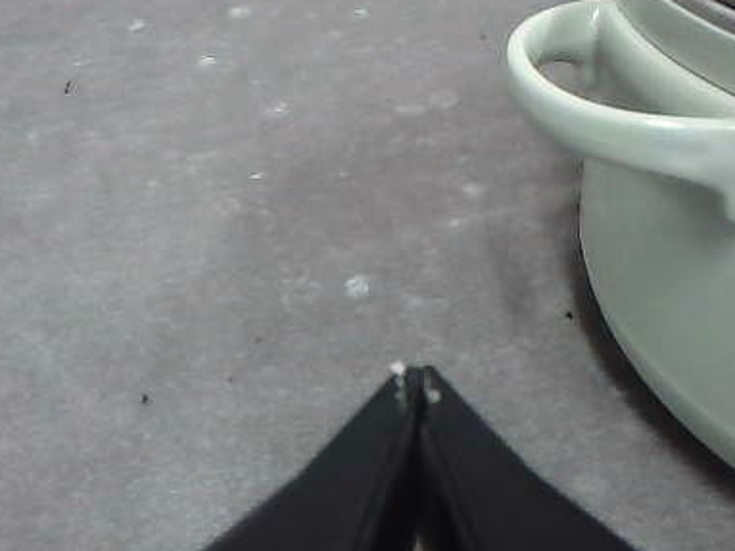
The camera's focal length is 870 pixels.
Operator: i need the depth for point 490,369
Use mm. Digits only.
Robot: 286
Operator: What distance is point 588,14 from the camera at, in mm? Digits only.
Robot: 218
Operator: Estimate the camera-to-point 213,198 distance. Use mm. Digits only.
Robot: 385
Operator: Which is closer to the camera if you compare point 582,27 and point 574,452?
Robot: point 582,27
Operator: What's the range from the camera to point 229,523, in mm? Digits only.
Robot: 253
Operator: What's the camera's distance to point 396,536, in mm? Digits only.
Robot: 108
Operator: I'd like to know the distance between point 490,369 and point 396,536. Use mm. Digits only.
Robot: 182
